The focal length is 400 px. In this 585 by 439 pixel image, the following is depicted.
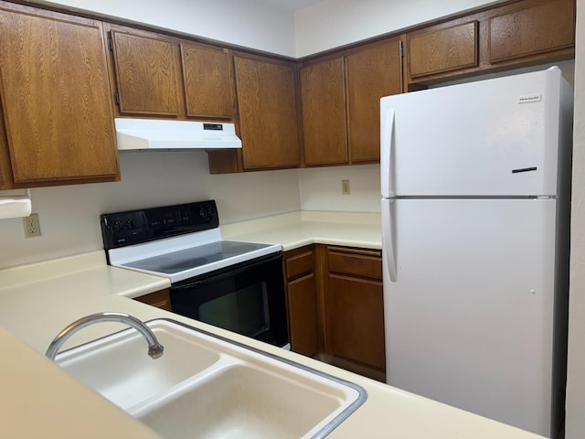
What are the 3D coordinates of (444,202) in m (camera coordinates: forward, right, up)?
(1.78, 0.67, 0.07)

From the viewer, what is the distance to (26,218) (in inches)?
74.8

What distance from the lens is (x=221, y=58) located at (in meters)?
2.37

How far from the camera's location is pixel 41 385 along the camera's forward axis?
1.45 feet

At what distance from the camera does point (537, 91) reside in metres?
1.51

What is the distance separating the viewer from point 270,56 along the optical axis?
269 cm

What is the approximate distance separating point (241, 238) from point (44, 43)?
154 centimetres

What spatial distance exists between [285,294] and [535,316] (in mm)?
1281

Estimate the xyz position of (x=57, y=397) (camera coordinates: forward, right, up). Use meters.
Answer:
(0.42, -0.25, -0.19)

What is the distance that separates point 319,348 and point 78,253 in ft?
5.13

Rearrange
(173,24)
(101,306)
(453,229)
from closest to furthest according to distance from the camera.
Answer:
(101,306)
(453,229)
(173,24)

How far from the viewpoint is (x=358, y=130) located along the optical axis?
8.51 feet

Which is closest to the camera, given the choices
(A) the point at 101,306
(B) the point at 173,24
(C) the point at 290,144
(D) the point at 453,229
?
(A) the point at 101,306

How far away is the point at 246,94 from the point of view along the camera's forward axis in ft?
8.27

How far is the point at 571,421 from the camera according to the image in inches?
54.6

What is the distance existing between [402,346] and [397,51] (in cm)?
166

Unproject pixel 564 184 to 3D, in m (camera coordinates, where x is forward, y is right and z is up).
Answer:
(1.62, 1.10, 0.14)

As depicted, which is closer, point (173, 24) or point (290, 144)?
point (173, 24)

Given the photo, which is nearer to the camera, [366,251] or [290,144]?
[366,251]

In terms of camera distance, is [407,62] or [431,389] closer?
[431,389]

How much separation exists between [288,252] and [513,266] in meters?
1.19

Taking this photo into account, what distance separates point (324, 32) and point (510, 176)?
5.42 ft

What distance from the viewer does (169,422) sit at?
855 millimetres
